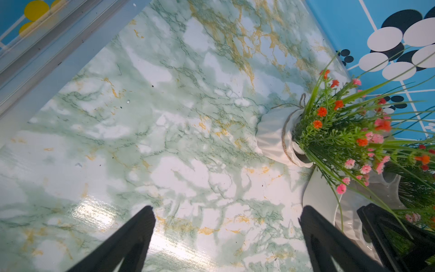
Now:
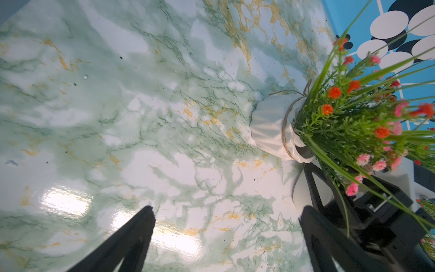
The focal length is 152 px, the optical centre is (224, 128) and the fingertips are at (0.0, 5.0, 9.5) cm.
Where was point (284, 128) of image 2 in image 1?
[284, 136]
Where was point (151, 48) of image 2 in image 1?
[174, 77]
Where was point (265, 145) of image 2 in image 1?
[270, 153]
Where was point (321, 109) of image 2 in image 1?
[313, 124]
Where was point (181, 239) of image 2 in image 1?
[197, 237]
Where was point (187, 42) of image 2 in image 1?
[201, 70]
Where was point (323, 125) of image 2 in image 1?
[316, 136]
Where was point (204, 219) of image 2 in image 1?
[216, 220]
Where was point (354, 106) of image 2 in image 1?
[342, 119]
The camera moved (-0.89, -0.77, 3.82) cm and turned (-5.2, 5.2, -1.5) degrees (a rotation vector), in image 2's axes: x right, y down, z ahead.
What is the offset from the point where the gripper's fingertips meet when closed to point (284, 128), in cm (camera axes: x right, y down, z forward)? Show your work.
Match in image 1: (284, 136)
Lens distortion: small
Corrected for the turn = (284, 136) rotated by (5.2, -5.2, 1.5) degrees = (268, 123)
Parallax in x = 268 - 284 = -16 px
Pixels from centre = 268 - 224 = 44 px
Depth = (focal length * move right - pixels from centre * move ahead) / parallax = (152 * (-0.89) - 44 * 3.82) / (-16) = (-135.28 - 168.08) / (-16) = -303.36 / (-16) = 19.0 cm
Right of the camera = (x - centre x) * depth / focal length = (284 - 224) * 19.0 / 152 = 7.5 cm
Down from the camera = (y - centre y) * depth / focal length = (128 - 128) * 19.0 / 152 = 0.0 cm
From the fingertips = (right, down, depth) - fingertips = (7.5, 0.0, 19.0) - (0.0, 5.0, 9.5) = (7.5, -5.0, 9.5) cm
Between the fingers? no
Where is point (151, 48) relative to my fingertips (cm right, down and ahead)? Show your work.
Match in image 1: (174, 77)
Lens distortion: small
Corrected for the turn = (174, 77) rotated by (5.2, -5.2, 1.5) degrees = (158, 57)
Parallax in y = 57 - 48 = 9 px, too small to triangulate
Depth by eye ≈ 17.4 cm
Right of the camera ≈ -8.4 cm
Down from the camera ≈ -8.6 cm
From the fingertips = (right, down, depth) - fingertips = (-8.4, -8.6, 17.4) - (0.0, 5.0, 9.5) = (-8.4, -13.6, 7.9) cm
Between the fingers? no
